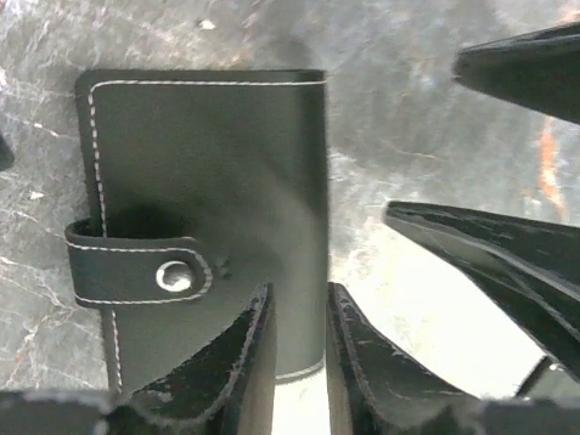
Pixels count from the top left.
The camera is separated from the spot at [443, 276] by 22 cm.
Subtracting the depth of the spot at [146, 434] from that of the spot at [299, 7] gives 13 cm.
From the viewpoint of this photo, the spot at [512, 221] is 12 cm away.
